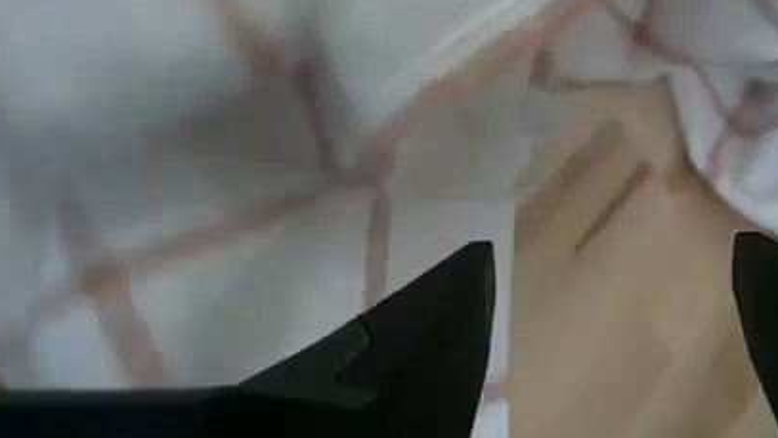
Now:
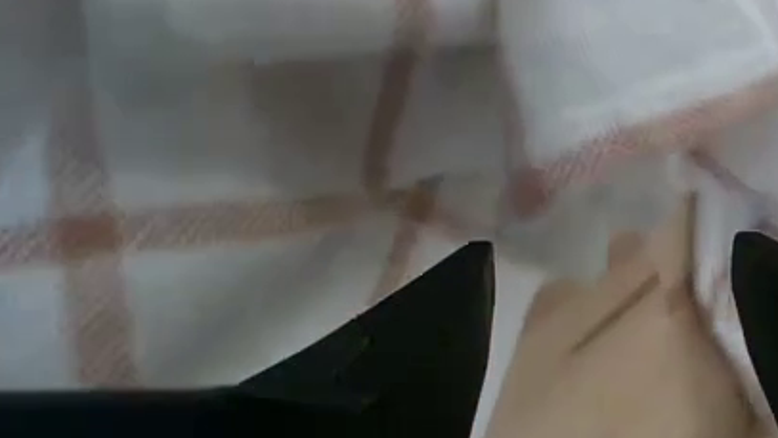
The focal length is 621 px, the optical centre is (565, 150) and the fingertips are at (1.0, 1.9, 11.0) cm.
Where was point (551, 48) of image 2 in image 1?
[350, 43]
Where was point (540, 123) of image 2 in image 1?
[361, 105]
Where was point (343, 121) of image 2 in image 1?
[283, 129]
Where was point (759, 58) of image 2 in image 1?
out of view
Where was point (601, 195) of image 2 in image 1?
[477, 130]
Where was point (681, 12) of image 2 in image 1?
out of view
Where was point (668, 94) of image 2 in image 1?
[460, 41]
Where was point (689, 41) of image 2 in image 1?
out of view
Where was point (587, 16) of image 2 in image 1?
[370, 6]
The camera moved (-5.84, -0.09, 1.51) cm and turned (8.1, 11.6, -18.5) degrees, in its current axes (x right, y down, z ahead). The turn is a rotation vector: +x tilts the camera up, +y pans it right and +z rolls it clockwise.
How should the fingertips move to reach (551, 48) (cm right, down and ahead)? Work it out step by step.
Same point in image 1: (350, 43)
Lens distortion: small
Corrected for the turn = (350, 43) rotated by (-8.1, -11.6, 18.5) degrees = (241, 37)
Shift in x = 241 - 551 = -310 px
Pixels from centre = 241 - 565 = -324 px
Depth = (focal length × move right - pixels from centre × move ahead) / shift = (621 × (-5.84) - (-324) × 1.51) / (-310) = (-3626.64 - (-489.24)) / (-310) = -3137.4 / (-310) = 10.1 cm
Right of the camera = (x - centre x) × depth / focal length = (551 - 565) × 10.1 / 621 = -0.2 cm
Down from the camera = (y - centre y) × depth / focal length = (48 - 150) × 10.1 / 621 = -1.7 cm
Offset = (right, down, depth) - fingertips = (-0.2, -1.7, 10.1) - (1.0, 1.9, 11.0) = (-1.2, -3.6, -0.9) cm
Is that point where the fingertips would close? no
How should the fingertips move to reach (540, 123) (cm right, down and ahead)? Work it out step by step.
Same point in image 1: (361, 105)
Lens distortion: small
Corrected for the turn = (361, 105) rotated by (-8.1, -11.6, 18.5) degrees = (228, 103)
Shift in x = 228 - 540 = -312 px
Pixels from centre = 228 - 565 = -337 px
Depth = (focal length × move right - pixels from centre × move ahead) / shift = (621 × (-5.84) - (-337) × 1.51) / (-312) = (-3626.64 - (-508.87)) / (-312) = -3117.77 / (-312) = 10.0 cm
Right of the camera = (x - centre x) × depth / focal length = (540 - 565) × 10.0 / 621 = -0.4 cm
Down from the camera = (y - centre y) × depth / focal length = (123 - 150) × 10.0 / 621 = -0.4 cm
Offset = (right, down, depth) - fingertips = (-0.4, -0.4, 10.0) - (1.0, 1.9, 11.0) = (-1.4, -2.3, -1.0) cm
Is that point where the fingertips would close? no
